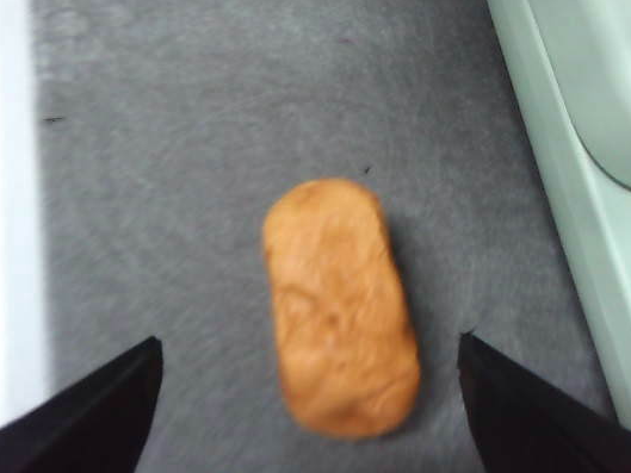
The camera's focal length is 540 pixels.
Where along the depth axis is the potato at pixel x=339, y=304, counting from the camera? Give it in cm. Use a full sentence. The potato at pixel x=339, y=304 appears at a camera distance of 18.6 cm.
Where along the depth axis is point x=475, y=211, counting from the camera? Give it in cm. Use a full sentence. Point x=475, y=211 appears at a camera distance of 24.3 cm.
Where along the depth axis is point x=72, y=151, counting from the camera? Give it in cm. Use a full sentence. Point x=72, y=151 appears at a camera distance of 23.9 cm.
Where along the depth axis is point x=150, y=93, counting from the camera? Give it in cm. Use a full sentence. Point x=150, y=93 appears at a camera distance of 24.9 cm.
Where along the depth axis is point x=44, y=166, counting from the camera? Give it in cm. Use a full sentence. Point x=44, y=166 appears at a camera distance of 23.7 cm.
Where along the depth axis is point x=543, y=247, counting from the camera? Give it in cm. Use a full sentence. Point x=543, y=247 appears at a camera distance of 24.0 cm.
